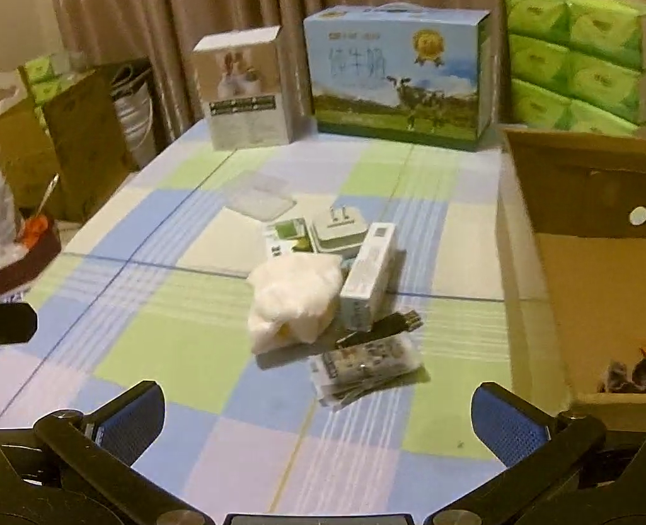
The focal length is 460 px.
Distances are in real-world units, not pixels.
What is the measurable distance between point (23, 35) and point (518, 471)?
2168mm

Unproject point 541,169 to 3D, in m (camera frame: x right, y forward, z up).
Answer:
(0.224, 0.444, 0.096)

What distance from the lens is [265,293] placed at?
39.5cm

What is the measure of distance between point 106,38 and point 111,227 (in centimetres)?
148.2

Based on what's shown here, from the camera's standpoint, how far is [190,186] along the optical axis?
671 mm

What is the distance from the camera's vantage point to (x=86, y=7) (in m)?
1.571

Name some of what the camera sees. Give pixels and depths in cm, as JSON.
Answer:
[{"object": "cardboard box", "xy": [635, 278], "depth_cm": 41.4}]

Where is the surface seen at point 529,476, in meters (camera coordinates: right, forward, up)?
(0.034, 0.066, -0.035)

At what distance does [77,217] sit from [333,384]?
3.777ft

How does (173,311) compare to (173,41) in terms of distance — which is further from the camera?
(173,41)

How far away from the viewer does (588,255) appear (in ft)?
1.486

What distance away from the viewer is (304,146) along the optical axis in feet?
2.409

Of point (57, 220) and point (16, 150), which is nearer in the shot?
point (16, 150)

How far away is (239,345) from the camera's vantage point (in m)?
0.416

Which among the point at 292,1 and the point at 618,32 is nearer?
the point at 618,32

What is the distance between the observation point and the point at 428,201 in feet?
1.872

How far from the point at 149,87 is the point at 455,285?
1.547 m

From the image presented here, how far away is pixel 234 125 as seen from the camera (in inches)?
28.60
